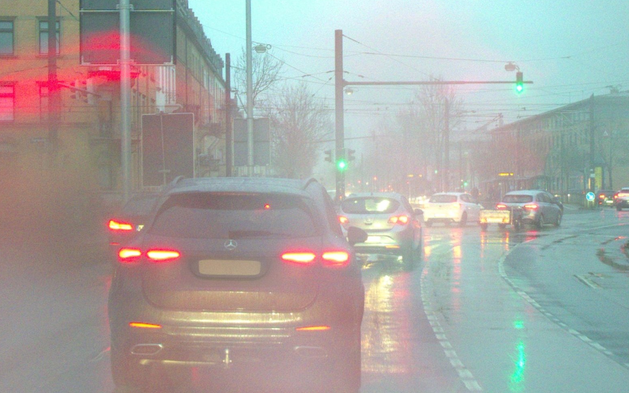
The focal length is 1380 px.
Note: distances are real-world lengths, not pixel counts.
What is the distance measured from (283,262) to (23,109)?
2537 inches

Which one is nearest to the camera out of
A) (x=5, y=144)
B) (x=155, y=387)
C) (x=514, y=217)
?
(x=155, y=387)

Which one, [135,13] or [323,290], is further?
[135,13]

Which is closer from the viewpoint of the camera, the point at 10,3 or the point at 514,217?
the point at 514,217

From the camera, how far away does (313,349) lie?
30.3 ft

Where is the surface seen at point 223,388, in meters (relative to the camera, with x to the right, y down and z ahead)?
(-0.60, 1.27, 9.19)

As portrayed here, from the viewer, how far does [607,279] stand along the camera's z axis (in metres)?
30.8

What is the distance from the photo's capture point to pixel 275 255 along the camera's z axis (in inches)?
366

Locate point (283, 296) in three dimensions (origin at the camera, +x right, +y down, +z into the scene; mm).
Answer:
(-206, 669, 9274)

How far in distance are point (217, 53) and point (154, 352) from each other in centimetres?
204

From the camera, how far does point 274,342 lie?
9.20 metres

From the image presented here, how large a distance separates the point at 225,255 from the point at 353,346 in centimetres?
105

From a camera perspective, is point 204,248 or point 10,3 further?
point 10,3

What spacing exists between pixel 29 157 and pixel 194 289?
6425 centimetres

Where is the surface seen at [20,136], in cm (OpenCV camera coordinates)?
(-1522, -312, 7151)

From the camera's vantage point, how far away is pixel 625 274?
30.9 meters

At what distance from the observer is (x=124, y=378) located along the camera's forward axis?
920cm

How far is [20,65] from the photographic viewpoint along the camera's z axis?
235 feet

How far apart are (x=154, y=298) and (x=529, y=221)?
1750 inches

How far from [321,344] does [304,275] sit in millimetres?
478

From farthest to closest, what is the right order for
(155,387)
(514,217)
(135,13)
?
(514,217) → (135,13) → (155,387)

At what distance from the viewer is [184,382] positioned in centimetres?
926

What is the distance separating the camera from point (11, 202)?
7176 cm
